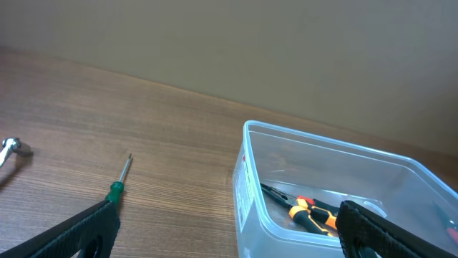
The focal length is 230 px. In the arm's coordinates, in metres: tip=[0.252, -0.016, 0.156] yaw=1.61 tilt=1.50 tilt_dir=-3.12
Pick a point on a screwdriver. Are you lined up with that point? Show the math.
Screwdriver: at (117, 188)
Going straight down, the gripper lands: below the image
Error right in the image ≈ -0.093 m
Error up in the image ≈ 0.136 m
Image right, in the arm's axes = (cos(yaw), sin(yaw)) = (cos(1.61), sin(1.61)) = (-0.039, 0.999)
Image up, in the arm's axes = (-sin(yaw), cos(yaw)) = (-0.999, -0.039)
Move = error right × image right + error up × image up = -0.093 × (-0.039, 0.999) + 0.136 × (-0.999, -0.039) = (-0.132, -0.098) m
Goal = tip + move = (0.252, -0.016) + (-0.132, -0.098) = (0.120, -0.114) m
Length of the move = √((-0.132)² + (-0.098)²) = 0.164 m
Lined up (within 0.02 m)? 0.164 ≥ 0.02, so no
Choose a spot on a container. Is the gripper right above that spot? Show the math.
Container: at (328, 169)
Going straight down, the gripper lands: below the image
Error right in the image ≈ 0.207 m
Error up in the image ≈ 0.234 m
Image right, in the arm's axes = (cos(yaw), sin(yaw)) = (cos(1.61), sin(1.61)) = (-0.039, 0.999)
Image up, in the arm's axes = (-sin(yaw), cos(yaw)) = (-0.999, -0.039)
Move = error right × image right + error up × image up = 0.207 × (-0.039, 0.999) + 0.234 × (-0.999, -0.039) = (-0.242, 0.198) m
Goal = tip + move = (0.252, -0.016) + (-0.242, 0.198) = (0.010, 0.182) m
Length of the move = √((-0.242)² + 0.198²) = 0.313 m
Lined up (within 0.02 m)? 0.313 ≥ 0.02, so no
